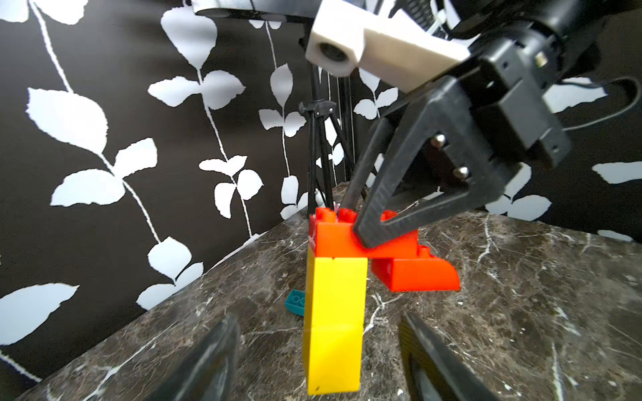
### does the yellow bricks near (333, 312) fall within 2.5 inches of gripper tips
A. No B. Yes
B.

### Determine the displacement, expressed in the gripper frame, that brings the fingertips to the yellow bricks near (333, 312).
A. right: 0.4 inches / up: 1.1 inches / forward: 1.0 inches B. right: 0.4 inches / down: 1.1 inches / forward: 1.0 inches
B.

